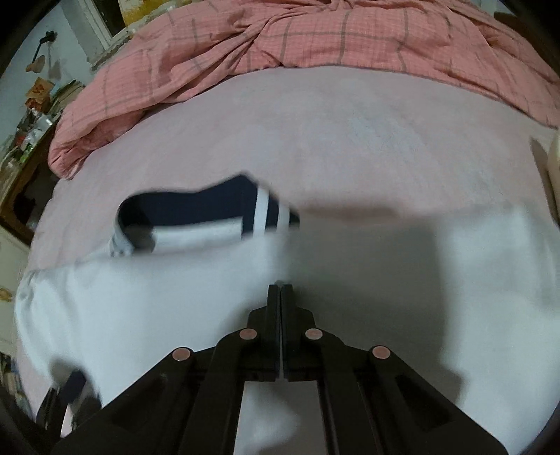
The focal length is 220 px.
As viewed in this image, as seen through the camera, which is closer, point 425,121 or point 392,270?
point 392,270

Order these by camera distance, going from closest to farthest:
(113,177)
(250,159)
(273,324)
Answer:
(273,324) < (250,159) < (113,177)

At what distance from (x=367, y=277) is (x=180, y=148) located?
0.885 feet

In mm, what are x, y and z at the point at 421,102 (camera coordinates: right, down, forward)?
(193, -182, 203)

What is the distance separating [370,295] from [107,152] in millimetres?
567

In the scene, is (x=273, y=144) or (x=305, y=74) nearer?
(x=273, y=144)

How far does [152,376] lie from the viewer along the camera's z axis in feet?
0.168

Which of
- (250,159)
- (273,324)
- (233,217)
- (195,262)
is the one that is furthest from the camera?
(250,159)

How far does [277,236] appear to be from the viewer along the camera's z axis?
0.438 ft

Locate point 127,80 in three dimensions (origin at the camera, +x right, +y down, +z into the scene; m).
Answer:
(-0.311, -0.318, 0.268)

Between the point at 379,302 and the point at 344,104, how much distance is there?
23.5 centimetres

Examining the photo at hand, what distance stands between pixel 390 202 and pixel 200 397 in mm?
169

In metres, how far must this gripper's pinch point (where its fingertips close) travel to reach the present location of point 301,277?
0.020

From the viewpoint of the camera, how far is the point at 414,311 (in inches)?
3.80

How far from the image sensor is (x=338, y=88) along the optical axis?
24.3 cm

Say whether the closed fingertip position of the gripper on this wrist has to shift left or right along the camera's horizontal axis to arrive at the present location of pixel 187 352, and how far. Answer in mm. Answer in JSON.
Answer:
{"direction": "left", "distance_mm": 35}

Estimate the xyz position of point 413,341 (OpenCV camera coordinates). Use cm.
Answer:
(7.4, 5.8, 9.1)

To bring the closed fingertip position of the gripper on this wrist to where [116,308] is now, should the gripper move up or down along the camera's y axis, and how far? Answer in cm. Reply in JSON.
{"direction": "down", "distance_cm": 2.4}

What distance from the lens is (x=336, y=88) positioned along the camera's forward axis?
0.800 ft

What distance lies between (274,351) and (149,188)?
0.808 ft

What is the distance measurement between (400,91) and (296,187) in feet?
0.764

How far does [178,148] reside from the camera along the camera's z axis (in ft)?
0.832

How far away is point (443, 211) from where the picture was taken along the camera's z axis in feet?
0.451

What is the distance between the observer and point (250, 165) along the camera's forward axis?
200 millimetres

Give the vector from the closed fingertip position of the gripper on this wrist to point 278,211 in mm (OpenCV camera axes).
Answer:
(-2, -53, 15)

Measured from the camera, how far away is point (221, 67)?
31.5cm

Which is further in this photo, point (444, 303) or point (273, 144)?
point (273, 144)
